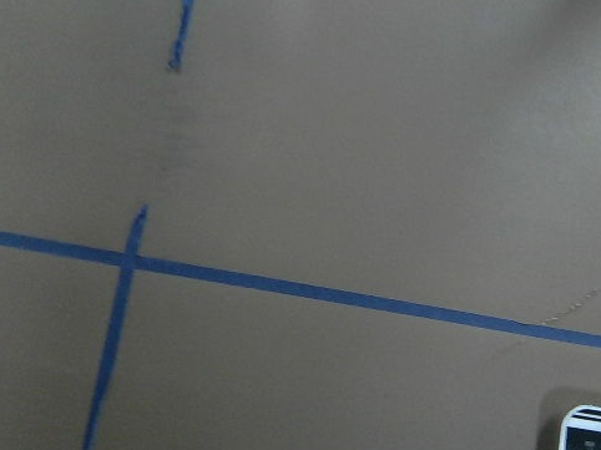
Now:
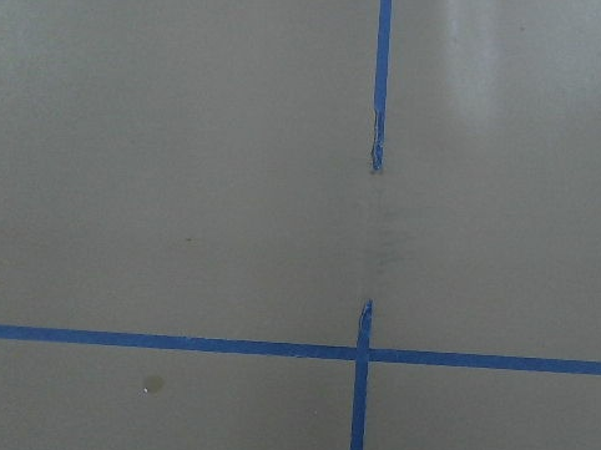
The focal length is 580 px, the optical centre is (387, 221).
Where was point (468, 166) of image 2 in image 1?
[275, 80]
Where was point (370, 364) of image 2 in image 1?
[135, 272]
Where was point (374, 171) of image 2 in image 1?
[172, 69]
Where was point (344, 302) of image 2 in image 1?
[116, 204]
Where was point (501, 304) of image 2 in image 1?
[288, 227]
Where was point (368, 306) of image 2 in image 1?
[142, 211]
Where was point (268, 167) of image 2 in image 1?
[51, 48]
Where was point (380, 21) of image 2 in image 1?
out of view
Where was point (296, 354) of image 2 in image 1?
[52, 252]
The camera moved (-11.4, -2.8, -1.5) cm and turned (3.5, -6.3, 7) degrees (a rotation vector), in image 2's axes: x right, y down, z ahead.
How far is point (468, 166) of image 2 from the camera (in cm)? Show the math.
Match in image 1: (275, 80)
Lens distortion: small
Without the rotation = (275, 80) rotated by (-3.5, 6.3, -7) degrees = (327, 129)
Parallax in x = 327 − 468 = -141 px
Pixels from centre = 327 − 387 = -60 px
Depth = (focal length × move right − pixels from centre × move ahead) / parallax = (580 × (-11.4) − (-60) × (-1.5)) / (-141) = (-6612 − 90) / (-141) = -6702 / (-141) = 47.5 cm
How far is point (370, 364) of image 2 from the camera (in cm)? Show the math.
Match in image 1: (135, 272)
Lens distortion: small
Without the rotation = (135, 272) rotated by (-3.5, 6.3, -7) degrees = (216, 331)
Parallax in x = 216 − 370 = -154 px
Pixels from centre = 216 − 387 = -171 px
Depth = (focal length × move right − pixels from centre × move ahead) / parallax = (580 × (-11.4) − (-171) × (-1.5)) / (-154) = (-6612 − 256.5) / (-154) = -6868.5 / (-154) = 44.6 cm
